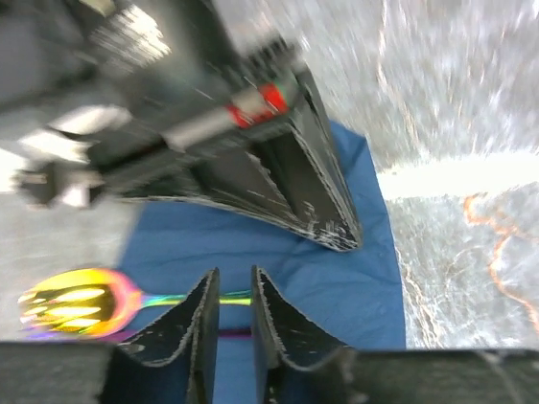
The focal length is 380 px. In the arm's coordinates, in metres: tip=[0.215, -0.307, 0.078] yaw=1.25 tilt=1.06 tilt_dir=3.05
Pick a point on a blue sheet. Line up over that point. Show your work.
Blue sheet: at (349, 292)
Going straight down, the gripper lands at: (278, 279)
Offset right in the picture ≈ 0.038 m
Offset up in the picture ≈ -0.007 m
Picture right, in the arm's axes = (cos(yaw), sin(yaw)) = (cos(1.25), sin(1.25)) = (0.315, 0.949)
Picture up, in the arm's axes = (-sin(yaw), cos(yaw)) = (-0.949, 0.315)
Move = offset right × picture right + offset up × picture up = 0.038 × (0.315, 0.949) + (-0.007) × (-0.949, 0.315) = (0.019, 0.034) m
New position = tip + move = (0.215, -0.307) + (0.019, 0.034) = (0.234, -0.273) m
Length of the move = √(0.019² + 0.034²) = 0.039 m
Already lined up (within 0.02 m)? 0.039 ≥ 0.02, so no
